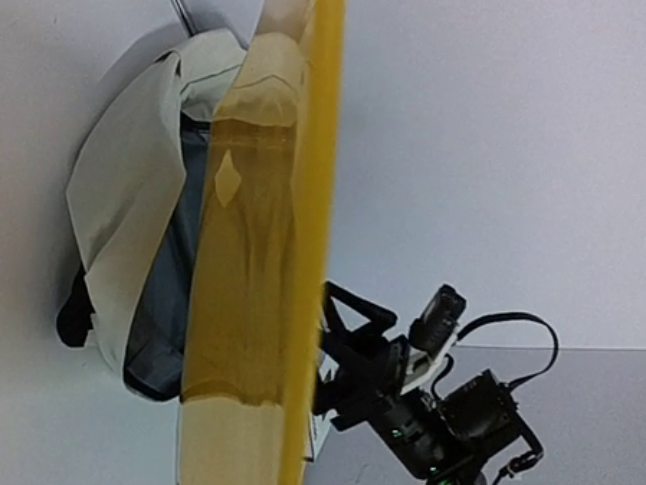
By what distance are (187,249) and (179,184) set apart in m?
0.093

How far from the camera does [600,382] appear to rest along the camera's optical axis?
35.69 inches

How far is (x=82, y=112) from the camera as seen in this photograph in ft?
1.207

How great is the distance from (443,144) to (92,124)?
17.76 inches

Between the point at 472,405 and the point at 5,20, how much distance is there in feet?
1.622

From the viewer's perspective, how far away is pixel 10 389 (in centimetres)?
28.9

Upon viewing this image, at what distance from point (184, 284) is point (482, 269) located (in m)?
0.587

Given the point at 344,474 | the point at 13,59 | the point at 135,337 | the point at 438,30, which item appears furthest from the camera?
the point at 344,474

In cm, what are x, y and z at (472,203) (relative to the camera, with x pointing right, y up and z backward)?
(22.8, 6.0, -72.3)

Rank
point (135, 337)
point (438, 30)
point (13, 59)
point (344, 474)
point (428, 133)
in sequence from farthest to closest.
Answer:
point (344, 474) > point (428, 133) > point (438, 30) > point (135, 337) > point (13, 59)

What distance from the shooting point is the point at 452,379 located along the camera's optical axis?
3.297 feet

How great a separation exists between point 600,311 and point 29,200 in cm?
95.2

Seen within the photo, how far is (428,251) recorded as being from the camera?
2.706ft

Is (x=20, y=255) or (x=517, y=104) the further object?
(x=517, y=104)

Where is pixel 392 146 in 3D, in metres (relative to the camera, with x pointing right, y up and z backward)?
(0.097, 0.133, -0.670)

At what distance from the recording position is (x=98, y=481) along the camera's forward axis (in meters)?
0.369

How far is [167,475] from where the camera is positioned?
1.544 ft

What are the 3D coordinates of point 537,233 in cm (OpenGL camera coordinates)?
(34.7, 1.7, -74.3)

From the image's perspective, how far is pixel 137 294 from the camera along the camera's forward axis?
1.017ft

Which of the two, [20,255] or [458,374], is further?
[458,374]

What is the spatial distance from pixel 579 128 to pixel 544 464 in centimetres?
63.4

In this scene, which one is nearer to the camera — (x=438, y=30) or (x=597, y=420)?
(x=438, y=30)

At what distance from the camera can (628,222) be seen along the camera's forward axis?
678mm
